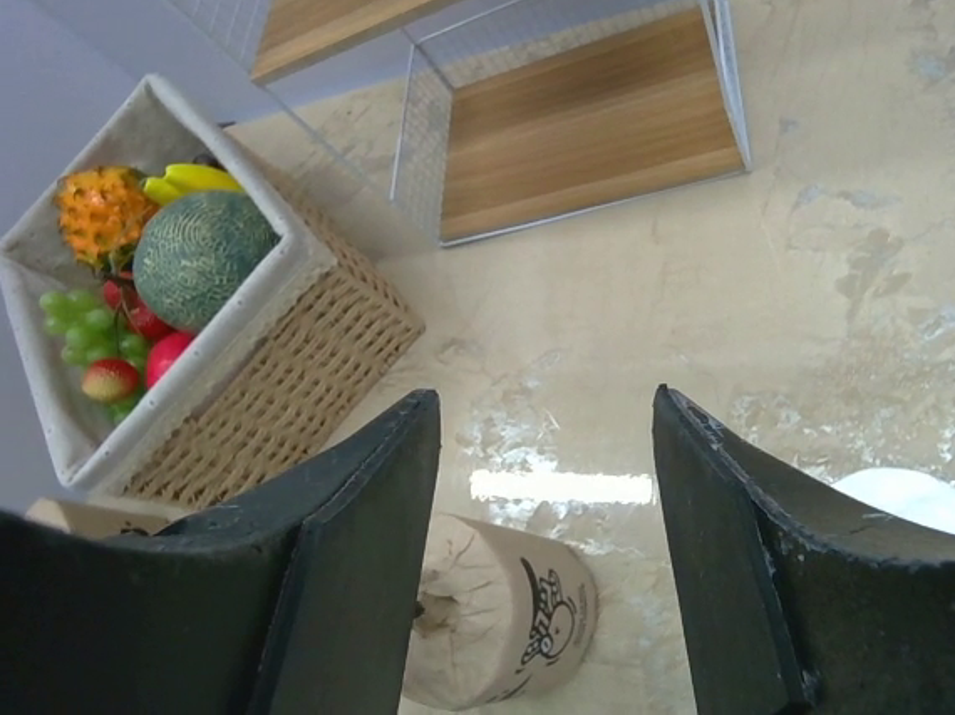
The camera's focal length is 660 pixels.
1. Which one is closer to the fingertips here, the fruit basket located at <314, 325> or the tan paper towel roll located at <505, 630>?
The tan paper towel roll
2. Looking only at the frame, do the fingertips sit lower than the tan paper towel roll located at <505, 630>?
No
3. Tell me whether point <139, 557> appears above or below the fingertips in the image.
Below
